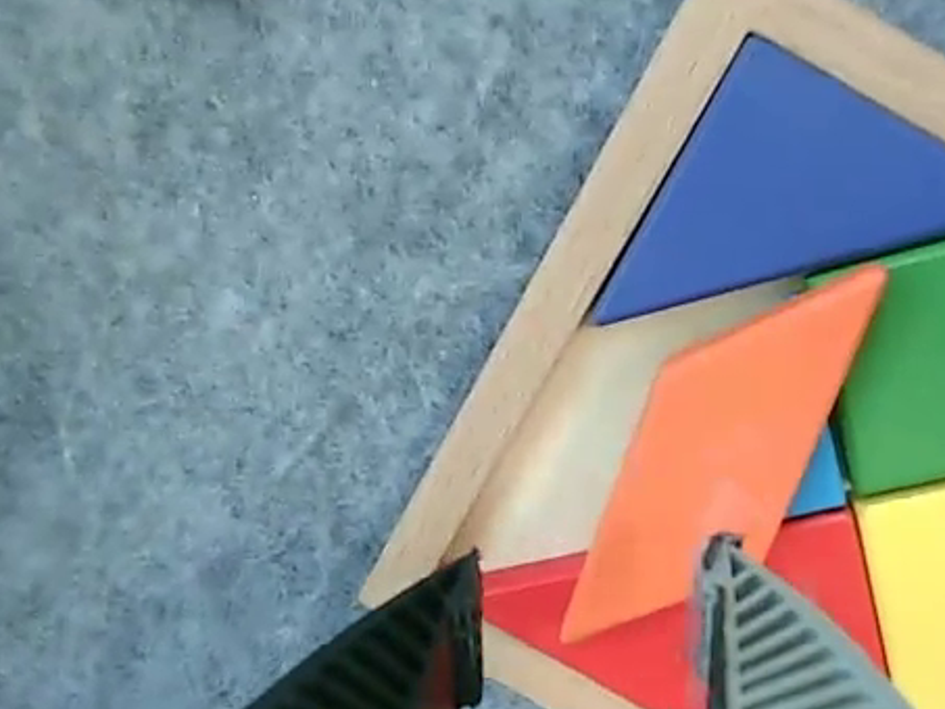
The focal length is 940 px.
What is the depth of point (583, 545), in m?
0.16
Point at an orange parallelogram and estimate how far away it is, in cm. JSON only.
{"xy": [722, 445], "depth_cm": 14.2}
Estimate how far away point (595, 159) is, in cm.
14.9
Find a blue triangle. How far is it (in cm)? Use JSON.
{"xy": [808, 163], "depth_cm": 13.7}
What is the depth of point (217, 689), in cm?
18.5
